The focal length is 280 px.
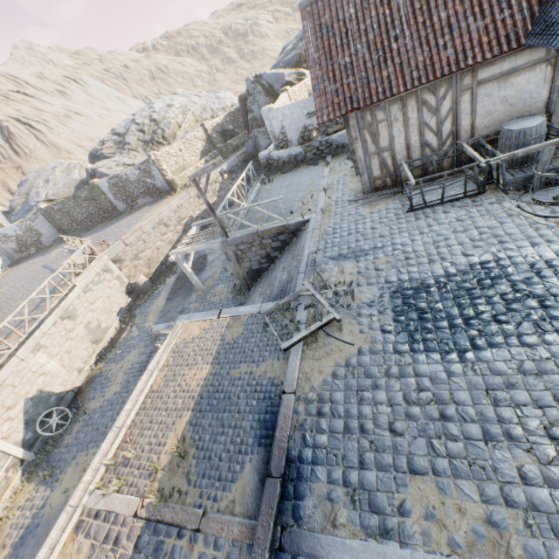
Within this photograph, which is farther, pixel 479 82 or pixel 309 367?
pixel 479 82

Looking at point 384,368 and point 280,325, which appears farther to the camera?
point 280,325

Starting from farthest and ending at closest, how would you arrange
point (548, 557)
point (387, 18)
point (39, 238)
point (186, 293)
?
point (39, 238)
point (186, 293)
point (387, 18)
point (548, 557)

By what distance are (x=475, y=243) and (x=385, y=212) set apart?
3.04 metres

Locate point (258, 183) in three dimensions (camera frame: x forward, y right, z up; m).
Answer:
(16.34, -1.20, 5.59)

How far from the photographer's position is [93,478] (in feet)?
19.4

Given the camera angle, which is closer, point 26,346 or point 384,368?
point 384,368

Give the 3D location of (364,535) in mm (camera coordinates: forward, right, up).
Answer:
(3697, 1127, -3391)

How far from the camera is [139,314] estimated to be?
17.2 m

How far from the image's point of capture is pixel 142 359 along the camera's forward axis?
45.0 ft

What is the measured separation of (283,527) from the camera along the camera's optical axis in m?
4.07

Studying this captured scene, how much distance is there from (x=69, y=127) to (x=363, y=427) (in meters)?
67.5

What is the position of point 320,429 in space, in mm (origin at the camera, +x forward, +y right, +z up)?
(4902, 728, -2627)

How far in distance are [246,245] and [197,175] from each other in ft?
11.5

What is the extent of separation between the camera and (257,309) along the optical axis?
315 inches

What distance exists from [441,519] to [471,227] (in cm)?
637

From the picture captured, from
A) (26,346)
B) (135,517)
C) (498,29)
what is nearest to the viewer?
(135,517)

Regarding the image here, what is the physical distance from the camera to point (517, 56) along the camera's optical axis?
23.7ft

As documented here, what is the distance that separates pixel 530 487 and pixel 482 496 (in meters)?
0.56

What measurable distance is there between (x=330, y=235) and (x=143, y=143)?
27.7m

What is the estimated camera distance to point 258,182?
16.4 metres

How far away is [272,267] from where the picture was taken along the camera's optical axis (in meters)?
12.3

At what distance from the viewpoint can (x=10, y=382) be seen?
11.5 m
